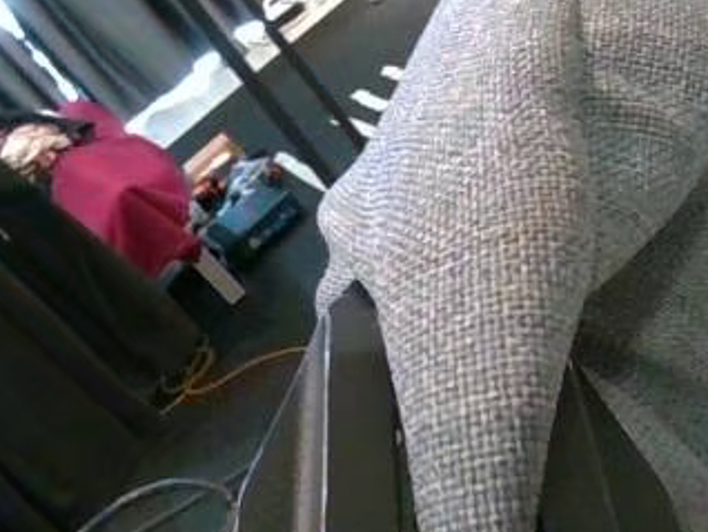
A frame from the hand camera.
The depth at the spot at pixel x=546, y=283 is 3.0 inches.
In this image, the depth of the grey fabric at pixel x=575, y=237 is roughly 3.2 inches.
The spot at pixel x=635, y=141 appears at a camera distance of 3.8 inches.
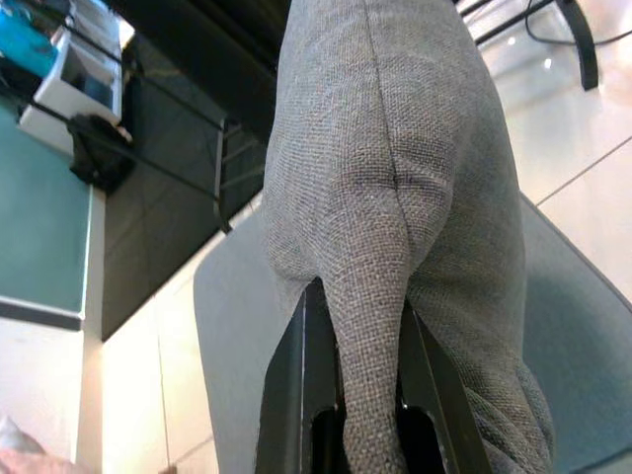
The depth at the spot at pixel x=230, y=260 is 26.6 inches.
In this image, the depth of the spot at pixel x=247, y=332 is roughly 22.4 inches.
The fabric at pixel x=370, y=327 appears at a camera distance of 2.7 inches.
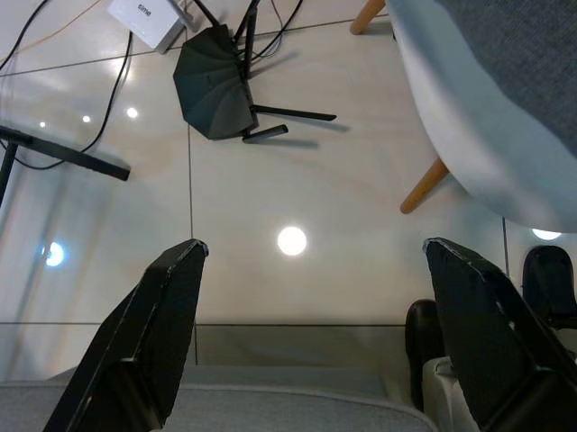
The depth at the spot at pixel x=434, y=279 is 4.3 inches.
In this image, the depth of the spot at pixel x=441, y=289 is roughly 4.0 inches.
The wooden leg at pixel x=422, y=184 appears at a camera distance of 23.9 inches.
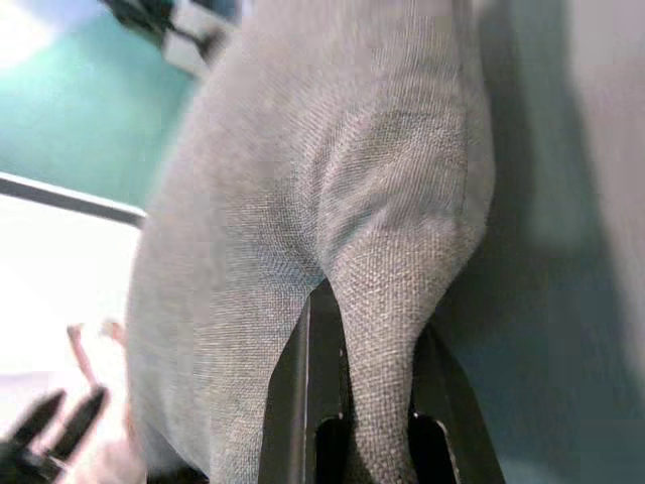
The depth at the pillow at pixel x=344, y=183 is 3.9 inches.
In this image, the depth of the spot at pixel x=215, y=250 is roughly 5.3 inches.
The spot at pixel x=597, y=240 appears at a camera distance of 6.0 inches.
